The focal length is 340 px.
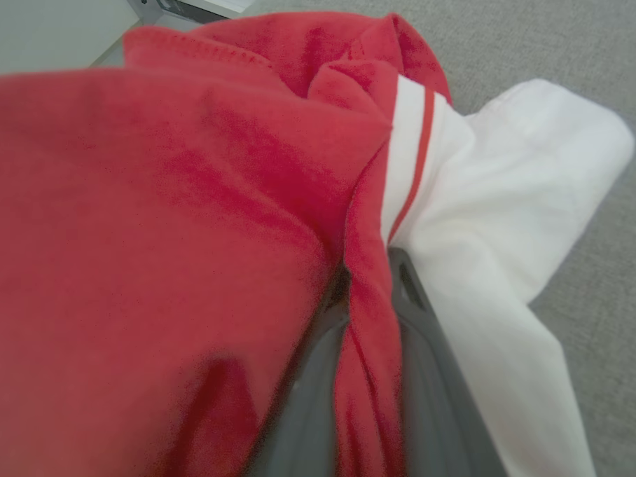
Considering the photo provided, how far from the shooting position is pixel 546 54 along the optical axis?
0.122m

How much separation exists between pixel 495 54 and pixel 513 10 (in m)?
0.030

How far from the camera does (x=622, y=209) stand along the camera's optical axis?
0.301 ft

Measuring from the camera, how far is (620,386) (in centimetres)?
7.5

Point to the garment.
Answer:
(129, 228)

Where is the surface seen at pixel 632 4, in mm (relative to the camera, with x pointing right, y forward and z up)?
(137, 127, 104)

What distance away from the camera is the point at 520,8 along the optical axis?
0.447 ft

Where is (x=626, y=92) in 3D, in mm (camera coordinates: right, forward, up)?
(114, 108, 55)

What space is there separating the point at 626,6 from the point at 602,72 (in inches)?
1.90

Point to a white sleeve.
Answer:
(522, 192)

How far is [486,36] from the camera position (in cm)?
13.4

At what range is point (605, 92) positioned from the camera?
0.110 m

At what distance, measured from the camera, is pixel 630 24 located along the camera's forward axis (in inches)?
4.79

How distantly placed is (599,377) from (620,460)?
0.066ft

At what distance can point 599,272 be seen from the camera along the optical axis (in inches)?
3.40
